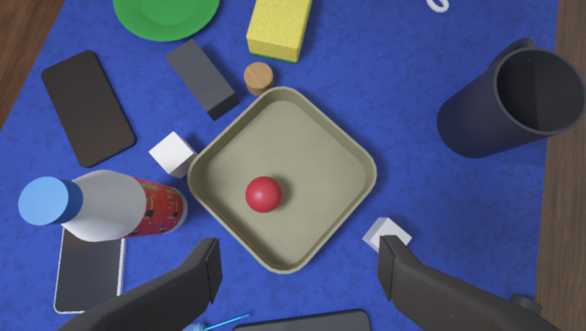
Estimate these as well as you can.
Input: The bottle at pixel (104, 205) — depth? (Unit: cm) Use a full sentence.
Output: The depth of the bottle at pixel (104, 205) is 20.0 cm.
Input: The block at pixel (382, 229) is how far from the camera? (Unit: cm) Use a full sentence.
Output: In this image, the depth of the block at pixel (382, 229) is roughly 30.6 cm.
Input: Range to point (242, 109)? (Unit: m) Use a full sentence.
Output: Point (242, 109) appears at a camera distance of 0.366 m.
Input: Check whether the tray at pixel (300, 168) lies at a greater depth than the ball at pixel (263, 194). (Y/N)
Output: Y
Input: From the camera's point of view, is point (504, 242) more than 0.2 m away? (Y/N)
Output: Y
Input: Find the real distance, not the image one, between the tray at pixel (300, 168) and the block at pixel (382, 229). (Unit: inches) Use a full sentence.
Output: Going straight from the tray at pixel (300, 168) to the block at pixel (382, 229) covers 4.7 in.
